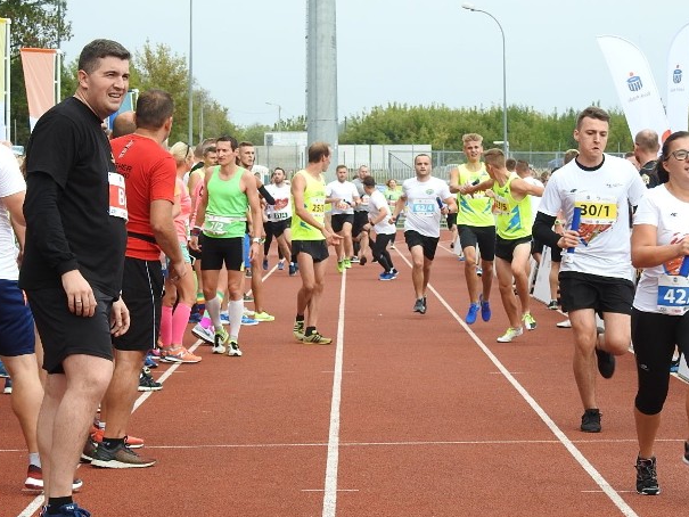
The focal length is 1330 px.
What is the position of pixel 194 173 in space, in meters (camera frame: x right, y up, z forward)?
(-1.74, 0.98, 15.48)

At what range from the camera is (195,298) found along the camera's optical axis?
15.5 metres

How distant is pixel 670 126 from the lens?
22.3 m

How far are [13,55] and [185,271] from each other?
7569 centimetres

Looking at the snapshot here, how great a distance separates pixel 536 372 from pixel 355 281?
1275 centimetres

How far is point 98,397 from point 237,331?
778cm

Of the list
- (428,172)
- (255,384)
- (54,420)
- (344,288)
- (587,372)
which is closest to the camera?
(54,420)

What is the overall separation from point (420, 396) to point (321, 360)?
8.26ft

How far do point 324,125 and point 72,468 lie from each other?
962 inches

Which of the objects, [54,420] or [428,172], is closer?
[54,420]

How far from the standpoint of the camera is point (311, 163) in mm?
14617

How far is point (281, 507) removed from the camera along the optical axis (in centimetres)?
700

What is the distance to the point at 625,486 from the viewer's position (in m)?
7.42

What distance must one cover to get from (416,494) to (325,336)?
8.41 m

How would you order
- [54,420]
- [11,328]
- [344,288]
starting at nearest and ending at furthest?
[54,420]
[11,328]
[344,288]

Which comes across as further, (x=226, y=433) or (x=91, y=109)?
(x=226, y=433)

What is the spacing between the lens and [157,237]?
7.94 meters

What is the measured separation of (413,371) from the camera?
1253cm

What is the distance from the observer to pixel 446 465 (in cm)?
808

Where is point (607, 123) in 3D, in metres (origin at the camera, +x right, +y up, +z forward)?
(1.82, 0.93, 9.15)

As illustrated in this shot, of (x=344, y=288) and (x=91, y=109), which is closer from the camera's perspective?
(x=91, y=109)

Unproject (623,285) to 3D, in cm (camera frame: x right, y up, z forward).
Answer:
(191, -18, 909)

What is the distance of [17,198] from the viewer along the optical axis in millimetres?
7109
